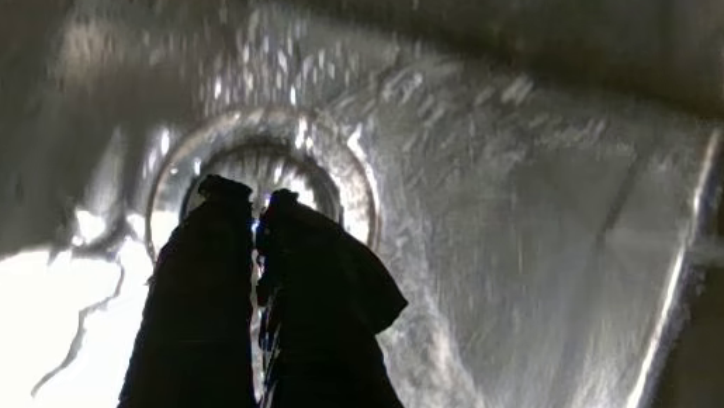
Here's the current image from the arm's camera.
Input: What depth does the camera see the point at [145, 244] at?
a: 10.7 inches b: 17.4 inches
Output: b
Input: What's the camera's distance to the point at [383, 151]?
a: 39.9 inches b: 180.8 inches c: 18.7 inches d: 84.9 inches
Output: c
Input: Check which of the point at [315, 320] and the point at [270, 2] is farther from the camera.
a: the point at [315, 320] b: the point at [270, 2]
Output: b
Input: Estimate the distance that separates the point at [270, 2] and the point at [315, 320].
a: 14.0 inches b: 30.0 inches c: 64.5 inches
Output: a
